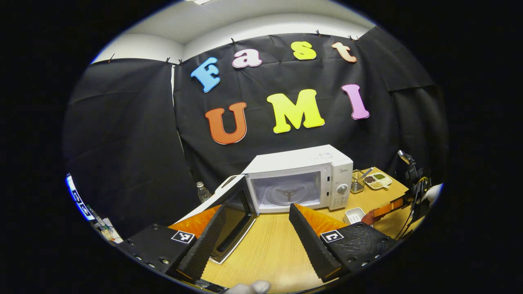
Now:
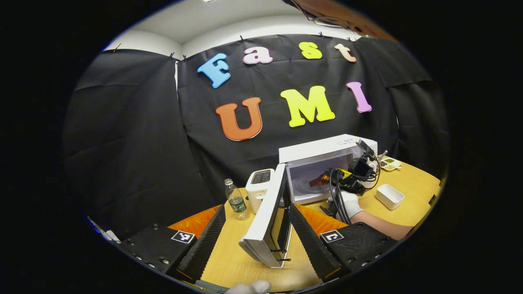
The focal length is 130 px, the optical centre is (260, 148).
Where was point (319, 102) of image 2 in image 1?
[308, 107]
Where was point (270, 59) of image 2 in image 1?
[259, 61]
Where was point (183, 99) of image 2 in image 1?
[178, 102]
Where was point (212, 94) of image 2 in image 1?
[203, 99]
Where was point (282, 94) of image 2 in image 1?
[269, 98]
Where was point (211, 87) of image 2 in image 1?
[202, 91]
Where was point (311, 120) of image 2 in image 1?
[297, 126]
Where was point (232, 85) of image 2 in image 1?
[221, 90]
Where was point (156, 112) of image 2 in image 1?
[152, 116]
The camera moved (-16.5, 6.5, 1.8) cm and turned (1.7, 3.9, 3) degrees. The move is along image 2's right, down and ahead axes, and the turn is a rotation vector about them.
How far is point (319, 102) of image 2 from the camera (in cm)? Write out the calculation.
In image 1: (308, 107)
Lens distortion: too large to triangulate
Depth ≈ 79.1 cm
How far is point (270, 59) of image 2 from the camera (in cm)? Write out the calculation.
In image 1: (259, 61)
Lens distortion: too large to triangulate
Depth ≈ 75.2 cm
